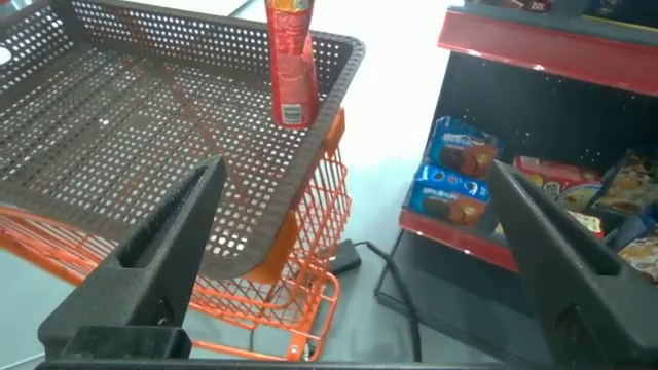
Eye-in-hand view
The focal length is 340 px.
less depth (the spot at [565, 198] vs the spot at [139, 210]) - The spot at [139, 210]
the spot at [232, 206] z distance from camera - 38.9 centimetres
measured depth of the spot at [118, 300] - 7.1 centimetres
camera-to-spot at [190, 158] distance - 43.1 centimetres
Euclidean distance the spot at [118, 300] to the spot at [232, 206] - 32.5 centimetres
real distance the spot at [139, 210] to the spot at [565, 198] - 74.8 centimetres
